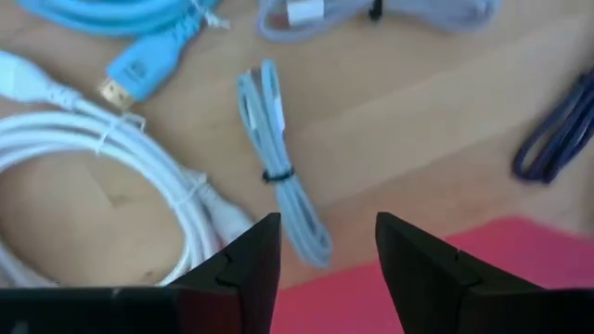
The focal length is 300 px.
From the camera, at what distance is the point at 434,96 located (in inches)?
6.21

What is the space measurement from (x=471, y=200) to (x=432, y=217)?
0.025m

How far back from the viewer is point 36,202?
16.5 centimetres

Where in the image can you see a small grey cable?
[277,167]

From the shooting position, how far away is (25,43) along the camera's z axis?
0.141 meters

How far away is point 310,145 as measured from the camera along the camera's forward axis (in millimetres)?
163

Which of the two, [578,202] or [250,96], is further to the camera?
[578,202]

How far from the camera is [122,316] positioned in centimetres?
3.6

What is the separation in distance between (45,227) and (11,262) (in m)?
0.023

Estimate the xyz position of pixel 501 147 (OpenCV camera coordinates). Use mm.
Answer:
(114, -13, 168)

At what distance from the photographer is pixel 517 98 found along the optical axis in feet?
0.526

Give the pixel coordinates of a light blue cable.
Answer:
[139, 64]

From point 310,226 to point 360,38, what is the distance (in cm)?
10.1

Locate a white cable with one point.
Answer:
[110, 152]

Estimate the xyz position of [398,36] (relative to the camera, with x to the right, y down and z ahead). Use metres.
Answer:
(0.049, -0.066, 0.148)

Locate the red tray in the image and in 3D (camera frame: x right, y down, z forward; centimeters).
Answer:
[527, 250], at (14.1, 4.9, 18.4)

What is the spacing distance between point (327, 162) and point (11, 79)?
5.99 inches

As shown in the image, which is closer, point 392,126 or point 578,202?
point 392,126

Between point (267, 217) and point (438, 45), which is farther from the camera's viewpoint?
point (438, 45)

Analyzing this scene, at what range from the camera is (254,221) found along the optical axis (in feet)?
0.573

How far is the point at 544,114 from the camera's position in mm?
164
